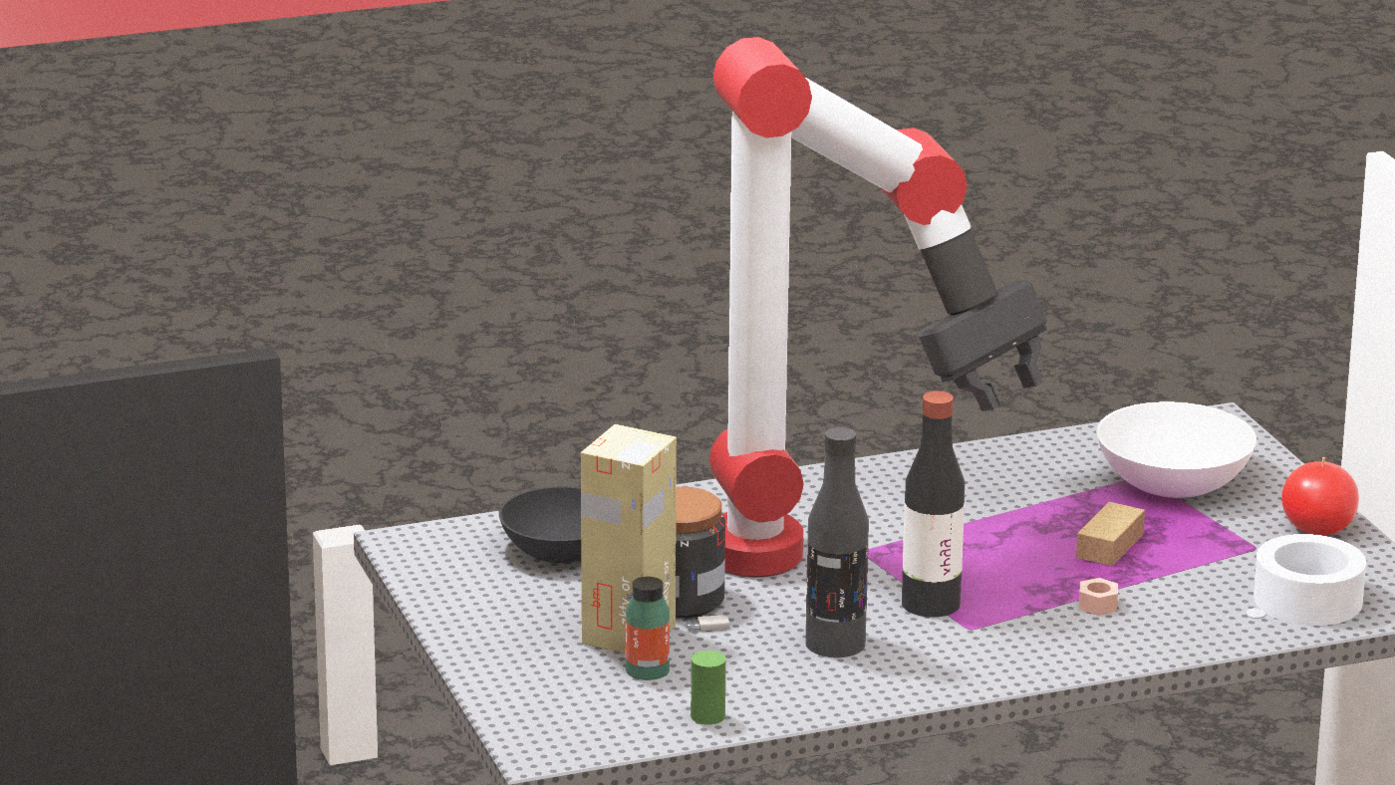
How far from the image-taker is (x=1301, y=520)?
4.147m

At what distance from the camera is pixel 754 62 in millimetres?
3869

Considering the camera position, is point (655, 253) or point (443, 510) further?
point (655, 253)

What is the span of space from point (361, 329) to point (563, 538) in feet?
9.362

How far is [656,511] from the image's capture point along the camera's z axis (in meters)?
3.877

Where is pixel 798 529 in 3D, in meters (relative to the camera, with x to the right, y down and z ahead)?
(0.105, 0.142, 4.101)

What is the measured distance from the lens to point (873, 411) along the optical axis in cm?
664.9

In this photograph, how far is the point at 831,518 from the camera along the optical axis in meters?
3.862

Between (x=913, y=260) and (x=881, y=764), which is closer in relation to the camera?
(x=881, y=764)

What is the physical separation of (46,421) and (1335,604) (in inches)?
73.59

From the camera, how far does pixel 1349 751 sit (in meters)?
4.662

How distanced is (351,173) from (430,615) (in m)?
3.721

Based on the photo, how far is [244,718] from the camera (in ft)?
17.644

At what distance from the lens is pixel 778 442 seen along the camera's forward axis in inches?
159.24

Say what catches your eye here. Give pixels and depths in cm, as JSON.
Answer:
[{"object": "bottle", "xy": [837, 555], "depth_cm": 387.2}]

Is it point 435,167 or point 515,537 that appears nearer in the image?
point 515,537

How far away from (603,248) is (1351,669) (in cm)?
289.3

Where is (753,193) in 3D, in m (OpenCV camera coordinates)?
(0.056, -0.197, 3.921)
